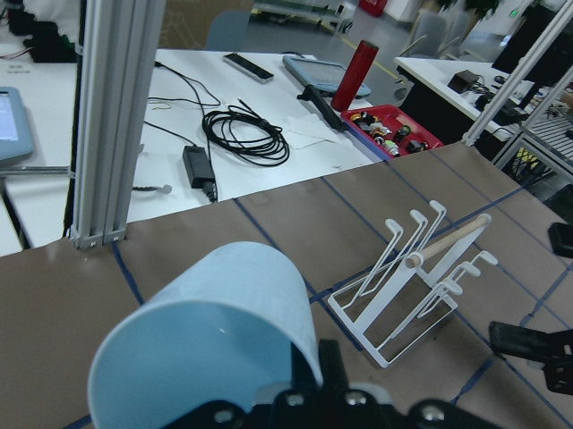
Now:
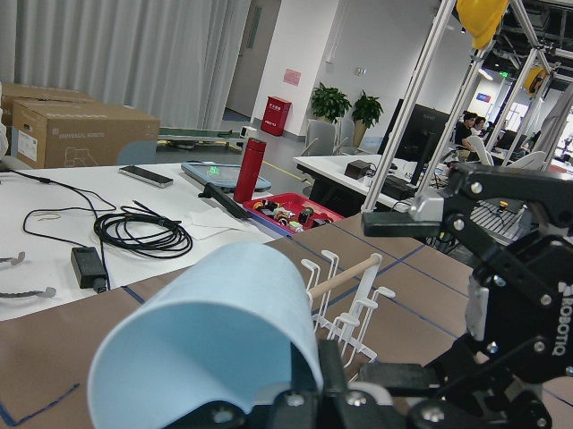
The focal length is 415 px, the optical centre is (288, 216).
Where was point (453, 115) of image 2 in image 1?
out of view
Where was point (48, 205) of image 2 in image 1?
[160, 93]
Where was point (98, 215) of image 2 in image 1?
[204, 110]
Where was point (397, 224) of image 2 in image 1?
moved
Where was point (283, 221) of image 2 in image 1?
[379, 139]
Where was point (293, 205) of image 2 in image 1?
[391, 120]
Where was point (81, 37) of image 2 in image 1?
out of view
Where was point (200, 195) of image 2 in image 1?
[298, 96]
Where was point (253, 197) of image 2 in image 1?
[352, 106]
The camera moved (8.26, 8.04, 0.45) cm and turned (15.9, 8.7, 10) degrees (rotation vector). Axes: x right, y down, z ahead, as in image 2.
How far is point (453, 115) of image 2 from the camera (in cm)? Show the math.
Match in image 1: out of view, so can't triangulate
Depth by eye: about 179.7 cm
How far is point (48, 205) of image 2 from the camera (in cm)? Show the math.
Match in image 1: (160, 93)
Lens distortion: small
Without the rotation = (160, 93) rotated by (-15.9, -8.7, -10) degrees = (83, 237)
Shift in x = 83 - 48 = 35 px
Pixels from centre = 83 - 288 = -205 px
Depth = (focal length * move right - pixels from centre * move ahead) / shift = (415 * 8.26 - (-205) * 0.45) / 35 = (3427.9 - (-92.25)) / 35 = 3520.15 / 35 = 100.6 cm
